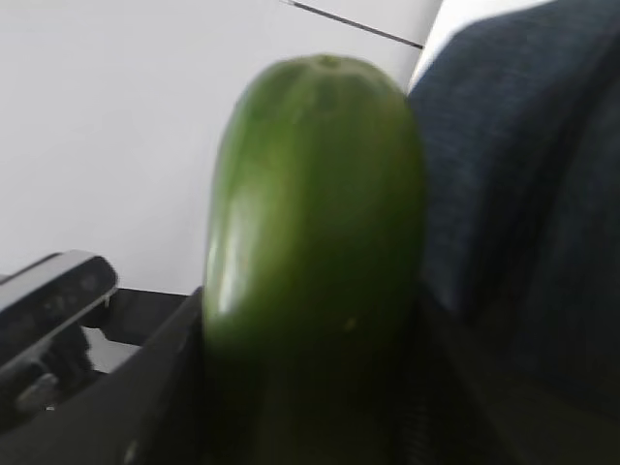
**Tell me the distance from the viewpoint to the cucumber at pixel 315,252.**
Around 3.1 inches.

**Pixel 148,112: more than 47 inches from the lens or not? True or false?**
False.

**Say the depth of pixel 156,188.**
Around 24.7 inches.

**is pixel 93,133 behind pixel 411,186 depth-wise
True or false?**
True.

